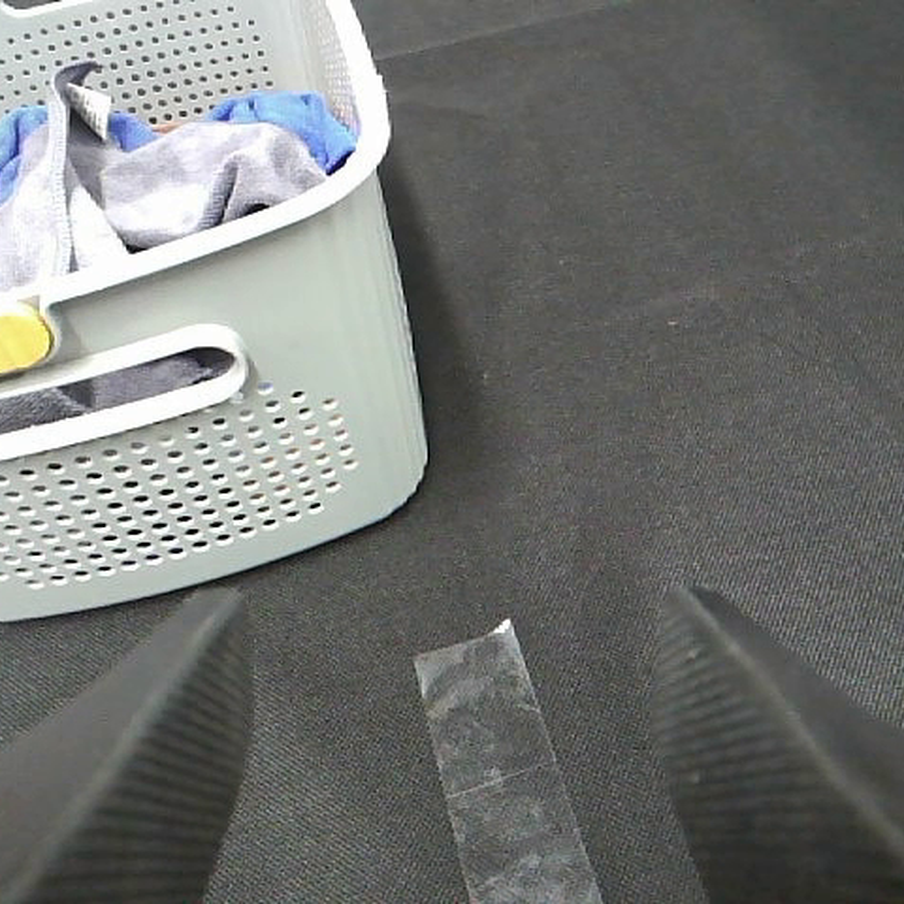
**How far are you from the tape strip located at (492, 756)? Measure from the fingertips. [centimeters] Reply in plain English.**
Distance from the claw tips to the tape strip located at (492, 756) is estimated at 26.6 cm.

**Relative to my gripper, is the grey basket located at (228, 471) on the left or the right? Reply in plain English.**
Aligning the TCP with the grey basket located at (228, 471) requires a shift to the left.

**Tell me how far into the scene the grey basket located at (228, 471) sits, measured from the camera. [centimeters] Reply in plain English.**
The estimated depth of the grey basket located at (228, 471) from the camera is 37.2 cm.

